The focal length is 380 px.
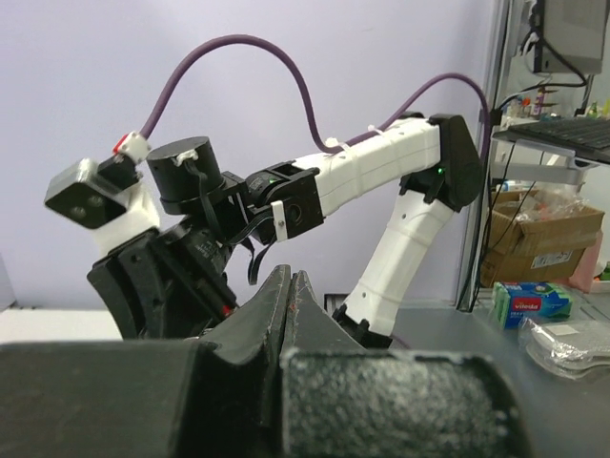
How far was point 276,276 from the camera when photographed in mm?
132

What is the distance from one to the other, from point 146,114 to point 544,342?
2.714ft

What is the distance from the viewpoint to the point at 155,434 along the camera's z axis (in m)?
0.03

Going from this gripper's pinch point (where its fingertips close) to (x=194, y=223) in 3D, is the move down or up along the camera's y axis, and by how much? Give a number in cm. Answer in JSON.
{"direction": "up", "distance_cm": 2.5}

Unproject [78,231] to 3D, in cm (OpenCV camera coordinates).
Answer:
(-49.3, -0.4, 81.7)

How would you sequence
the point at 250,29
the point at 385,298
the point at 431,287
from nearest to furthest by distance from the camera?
the point at 385,298
the point at 250,29
the point at 431,287

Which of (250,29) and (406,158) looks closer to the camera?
(406,158)

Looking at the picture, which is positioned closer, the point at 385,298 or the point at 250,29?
the point at 385,298

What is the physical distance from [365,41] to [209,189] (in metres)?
0.51

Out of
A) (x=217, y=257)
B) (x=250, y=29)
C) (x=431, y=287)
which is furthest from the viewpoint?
(x=431, y=287)

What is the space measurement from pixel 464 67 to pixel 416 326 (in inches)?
19.70

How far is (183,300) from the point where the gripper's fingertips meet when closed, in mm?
136

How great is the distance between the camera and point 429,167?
18.60 inches

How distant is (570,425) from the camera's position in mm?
527

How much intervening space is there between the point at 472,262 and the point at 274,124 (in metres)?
0.49

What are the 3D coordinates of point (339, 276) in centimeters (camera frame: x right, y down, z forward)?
(8.2, 9.6, 83.9)

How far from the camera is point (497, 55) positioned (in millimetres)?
635

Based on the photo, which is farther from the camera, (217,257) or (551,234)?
(551,234)

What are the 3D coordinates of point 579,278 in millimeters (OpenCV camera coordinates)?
(909, 147, 1220)

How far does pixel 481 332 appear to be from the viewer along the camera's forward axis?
0.73 m

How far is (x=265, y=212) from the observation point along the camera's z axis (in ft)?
1.12

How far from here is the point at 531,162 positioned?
0.71m

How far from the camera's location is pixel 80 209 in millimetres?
256

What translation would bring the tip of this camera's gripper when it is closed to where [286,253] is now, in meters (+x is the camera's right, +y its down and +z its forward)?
(-0.031, 0.026, 0.672)

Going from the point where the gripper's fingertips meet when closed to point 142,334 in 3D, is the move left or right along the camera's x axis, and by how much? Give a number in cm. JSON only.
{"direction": "left", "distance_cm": 10.1}

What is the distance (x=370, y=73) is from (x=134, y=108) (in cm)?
45.4

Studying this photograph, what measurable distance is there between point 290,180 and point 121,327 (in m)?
0.19
